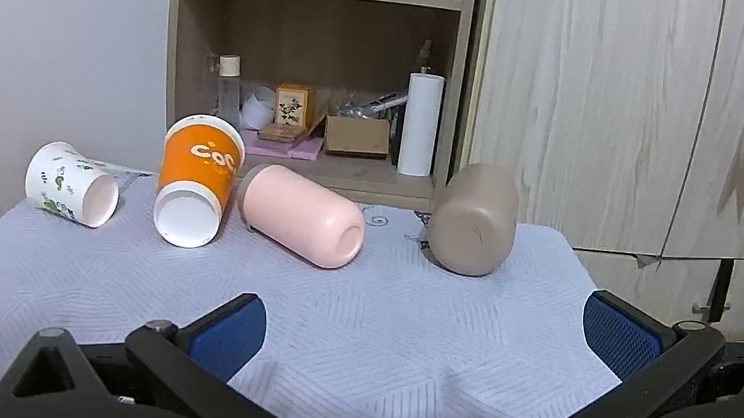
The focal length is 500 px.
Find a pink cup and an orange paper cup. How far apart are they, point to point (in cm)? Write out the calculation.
Pink cup: pixel (313, 221), depth ≈ 38.5 cm
Orange paper cup: pixel (203, 146), depth ≈ 42.7 cm
Gap across the image ≈ 13.4 cm
Depth gap = 42.7 - 38.5 = 4.2 cm
Total distance = √(gap across the image² + depth gap²) = √(13.4² + 4.2²) = 14.0 cm
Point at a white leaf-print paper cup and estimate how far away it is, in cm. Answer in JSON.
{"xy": [66, 185], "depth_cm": 35.9}
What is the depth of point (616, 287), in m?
0.837
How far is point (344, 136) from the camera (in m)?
0.885
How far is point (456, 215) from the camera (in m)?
0.404
